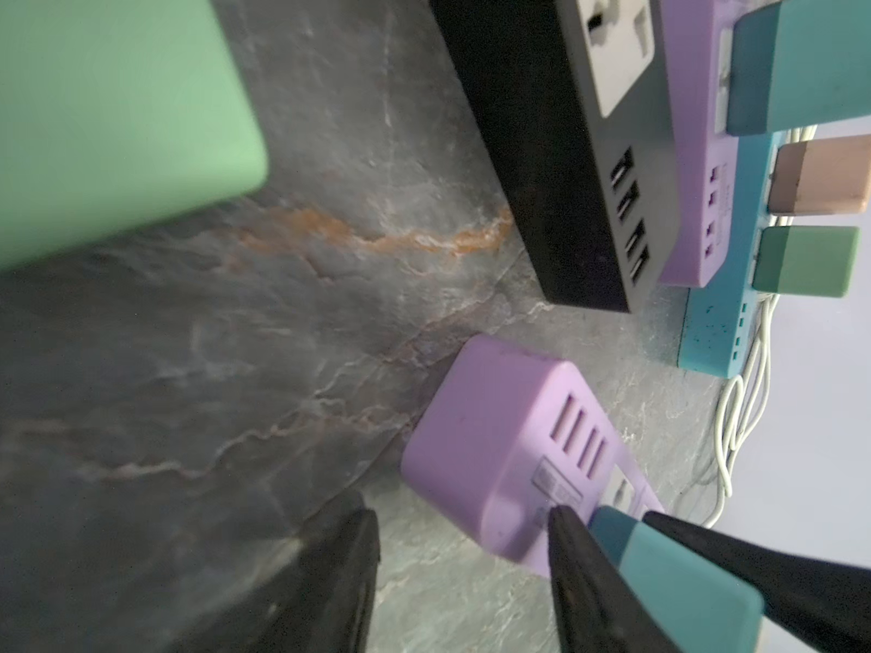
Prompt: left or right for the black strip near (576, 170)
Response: Right

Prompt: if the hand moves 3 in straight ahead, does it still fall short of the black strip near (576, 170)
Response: No

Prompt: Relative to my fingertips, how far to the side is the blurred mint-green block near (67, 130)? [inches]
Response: 1.4 in to the left

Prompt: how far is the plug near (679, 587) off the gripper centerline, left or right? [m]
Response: 0.062 m to the right

